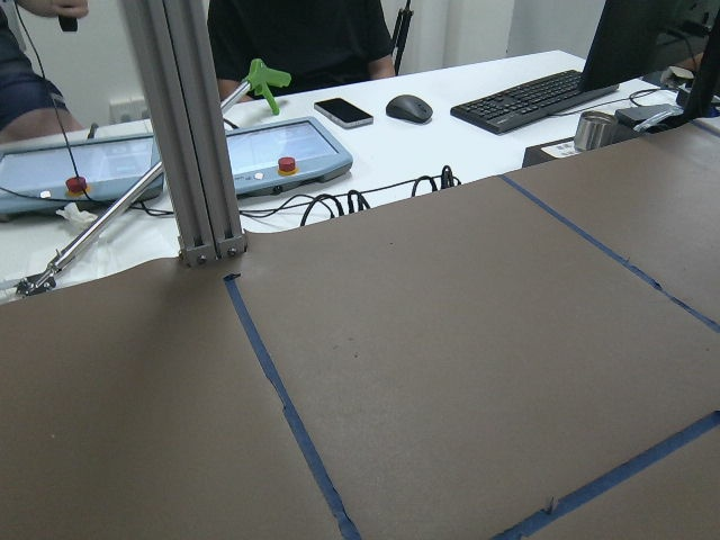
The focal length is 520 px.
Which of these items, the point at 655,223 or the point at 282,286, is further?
the point at 655,223

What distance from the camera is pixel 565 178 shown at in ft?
2.186

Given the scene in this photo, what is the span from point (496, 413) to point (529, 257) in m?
0.203

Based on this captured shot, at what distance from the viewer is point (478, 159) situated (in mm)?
894

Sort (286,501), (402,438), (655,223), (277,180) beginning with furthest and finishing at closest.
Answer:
(277,180) → (655,223) → (402,438) → (286,501)

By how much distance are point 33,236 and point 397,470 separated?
549mm

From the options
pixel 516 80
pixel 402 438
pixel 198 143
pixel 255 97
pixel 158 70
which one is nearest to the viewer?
pixel 402 438

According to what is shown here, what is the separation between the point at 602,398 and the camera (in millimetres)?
419

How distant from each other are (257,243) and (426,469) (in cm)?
27.8

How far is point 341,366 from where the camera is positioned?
425 mm

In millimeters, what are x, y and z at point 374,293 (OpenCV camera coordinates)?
(13, 19, 490)

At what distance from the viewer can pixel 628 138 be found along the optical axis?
0.814 m

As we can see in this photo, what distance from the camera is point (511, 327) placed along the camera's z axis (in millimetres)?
469

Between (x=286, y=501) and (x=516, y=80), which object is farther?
(x=516, y=80)

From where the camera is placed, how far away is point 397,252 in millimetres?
535

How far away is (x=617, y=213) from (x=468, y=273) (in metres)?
0.230

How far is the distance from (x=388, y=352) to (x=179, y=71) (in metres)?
0.290

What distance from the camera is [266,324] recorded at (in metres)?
0.452

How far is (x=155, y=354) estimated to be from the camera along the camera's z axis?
42.0cm

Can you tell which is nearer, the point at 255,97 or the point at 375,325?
the point at 375,325

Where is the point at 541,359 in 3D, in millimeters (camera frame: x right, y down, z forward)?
(154, 73, 444)

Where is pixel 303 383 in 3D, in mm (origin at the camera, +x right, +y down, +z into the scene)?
(-45, 86, 410)

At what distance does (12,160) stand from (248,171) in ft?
1.130
